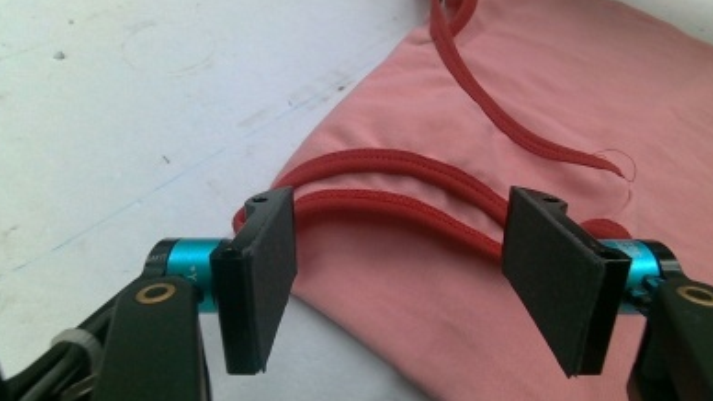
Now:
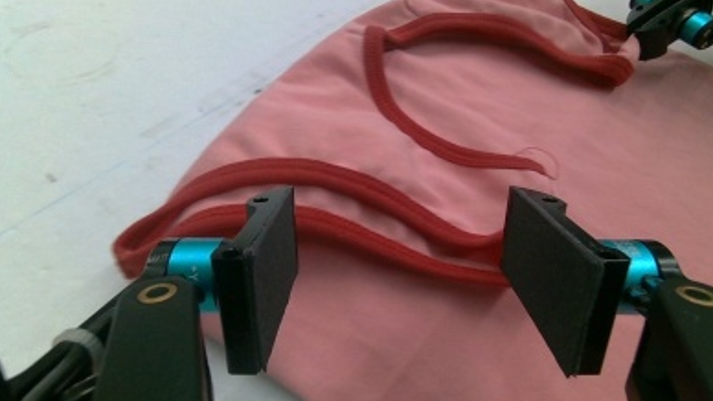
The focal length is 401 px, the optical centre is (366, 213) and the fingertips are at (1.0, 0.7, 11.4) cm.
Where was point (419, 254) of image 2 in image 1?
[498, 244]
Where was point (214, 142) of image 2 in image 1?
[313, 133]
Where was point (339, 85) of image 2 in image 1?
[424, 83]
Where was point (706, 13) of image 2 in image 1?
out of view
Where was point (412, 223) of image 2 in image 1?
[493, 214]
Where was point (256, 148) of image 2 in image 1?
[353, 139]
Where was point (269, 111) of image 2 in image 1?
[360, 106]
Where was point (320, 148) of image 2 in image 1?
[412, 140]
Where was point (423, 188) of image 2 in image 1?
[502, 180]
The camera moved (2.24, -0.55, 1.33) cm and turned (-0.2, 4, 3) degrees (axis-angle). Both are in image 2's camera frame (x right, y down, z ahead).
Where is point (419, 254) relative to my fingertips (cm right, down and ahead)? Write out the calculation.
Match in image 1: (498, 244)
Lens distortion: small
Corrected for the turn = (498, 244) rotated by (0.2, -4, -3) degrees = (469, 236)
Shift in x = 469 - 419 = 50 px
Pixels from centre = 469 - 366 = 103 px
Depth = (focal length × move right - pixels from centre × move ahead) / shift = (401 × 2.24 - 103 × 1.33) / 50 = (898.24 - 136.99) / 50 = 761.25 / 50 = 15.2 cm
Right of the camera = (x - centre x) × depth / focal length = (419 - 366) × 15.2 / 401 = 2.0 cm
Down from the camera = (y - centre y) × depth / focal length = (254 - 213) × 15.2 / 401 = 1.6 cm
Offset = (right, down, depth) - fingertips = (2.0, 1.6, 15.2) - (1.0, 0.7, 11.4) = (1.0, 0.9, 3.8) cm
Between the fingers? no
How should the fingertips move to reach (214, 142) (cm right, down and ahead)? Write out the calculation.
Match in image 1: (313, 133)
Lens distortion: small
Corrected for the turn = (313, 133) rotated by (0.2, -4, -3) degrees = (280, 134)
Shift in x = 280 - 214 = 66 px
Pixels from centre = 280 - 366 = -86 px
Depth = (focal length × move right - pixels from centre × move ahead) / shift = (401 × 2.24 - (-86) × 1.33) / 66 = (898.24 - (-114.38)) / 66 = 1012.62 / 66 = 15.3 cm
Right of the camera = (x - centre x) × depth / focal length = (214 - 366) × 15.3 / 401 = -5.8 cm
Down from the camera = (y - centre y) × depth / focal length = (142 - 213) × 15.3 / 401 = -2.7 cm
Offset = (right, down, depth) - fingertips = (-5.8, -2.7, 15.3) - (1.0, 0.7, 11.4) = (-6.8, -3.4, 3.9) cm
Between the fingers? no
